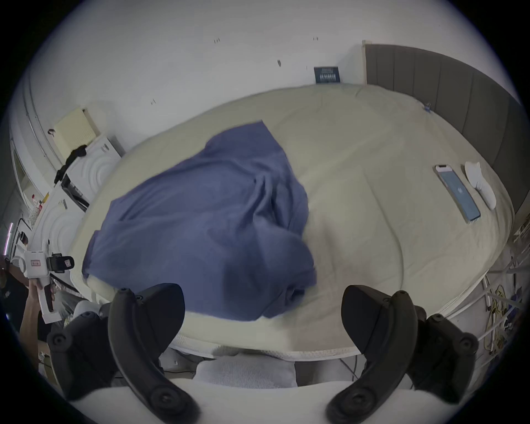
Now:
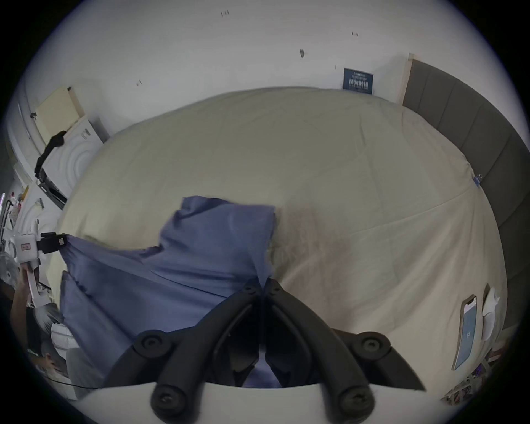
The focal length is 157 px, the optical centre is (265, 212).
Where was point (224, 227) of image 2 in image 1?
[242, 140]
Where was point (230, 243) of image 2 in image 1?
[246, 143]
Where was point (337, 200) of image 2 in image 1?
[303, 125]
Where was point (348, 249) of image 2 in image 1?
[311, 138]
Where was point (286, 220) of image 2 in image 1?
[275, 135]
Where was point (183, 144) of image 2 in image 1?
[204, 129]
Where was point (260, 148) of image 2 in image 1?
[257, 118]
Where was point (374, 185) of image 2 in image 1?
[326, 117]
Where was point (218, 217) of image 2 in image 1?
[238, 138]
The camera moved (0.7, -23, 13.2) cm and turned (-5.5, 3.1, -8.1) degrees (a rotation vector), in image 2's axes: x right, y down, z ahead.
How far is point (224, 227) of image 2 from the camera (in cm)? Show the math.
Match in image 1: (242, 140)
Lens distortion: too large to triangulate
Depth ≈ 19.4 cm
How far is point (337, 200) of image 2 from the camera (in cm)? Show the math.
Match in image 1: (303, 125)
Lens distortion: too large to triangulate
Depth ≈ 21.7 cm
